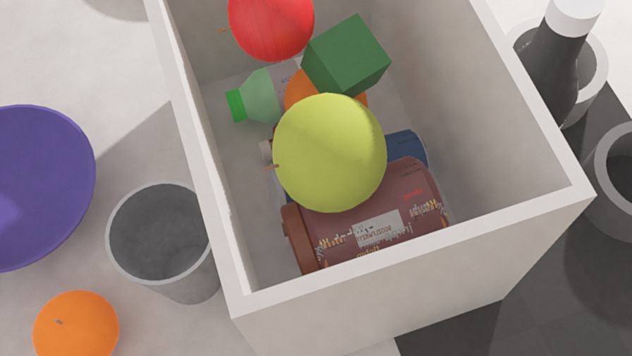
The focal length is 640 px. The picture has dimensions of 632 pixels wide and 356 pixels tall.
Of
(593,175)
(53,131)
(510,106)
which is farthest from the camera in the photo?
(53,131)

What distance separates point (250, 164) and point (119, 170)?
12.5 centimetres

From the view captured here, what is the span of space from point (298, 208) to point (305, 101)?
3.44 inches

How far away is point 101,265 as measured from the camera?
0.562 meters

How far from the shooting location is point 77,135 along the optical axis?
57.3 centimetres

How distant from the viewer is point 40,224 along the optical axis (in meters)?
0.577

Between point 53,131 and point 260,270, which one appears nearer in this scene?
point 260,270

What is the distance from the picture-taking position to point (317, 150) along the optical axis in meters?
0.395

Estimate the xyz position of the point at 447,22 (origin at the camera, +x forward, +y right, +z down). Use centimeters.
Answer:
(43.7, 9.0, -10.6)

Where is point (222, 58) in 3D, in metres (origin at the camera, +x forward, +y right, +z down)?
(0.605, -0.089, -0.113)

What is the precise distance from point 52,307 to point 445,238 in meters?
0.322

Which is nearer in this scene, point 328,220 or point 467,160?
point 328,220

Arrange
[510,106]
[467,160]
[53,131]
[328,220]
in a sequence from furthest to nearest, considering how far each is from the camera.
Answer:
[53,131]
[467,160]
[328,220]
[510,106]

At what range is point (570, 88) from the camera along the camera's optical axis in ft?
1.418

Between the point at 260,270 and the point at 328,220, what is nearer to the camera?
the point at 328,220

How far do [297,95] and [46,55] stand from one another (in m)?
0.312

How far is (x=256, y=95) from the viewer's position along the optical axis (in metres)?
0.570

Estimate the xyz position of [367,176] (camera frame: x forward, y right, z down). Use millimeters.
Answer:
(406, 33, -1)

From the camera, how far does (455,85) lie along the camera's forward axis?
46.0 cm

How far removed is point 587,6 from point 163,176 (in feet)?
1.277

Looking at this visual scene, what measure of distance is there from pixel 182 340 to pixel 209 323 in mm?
26

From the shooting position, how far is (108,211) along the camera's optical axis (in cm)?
58.4

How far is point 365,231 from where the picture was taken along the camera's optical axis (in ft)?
1.470
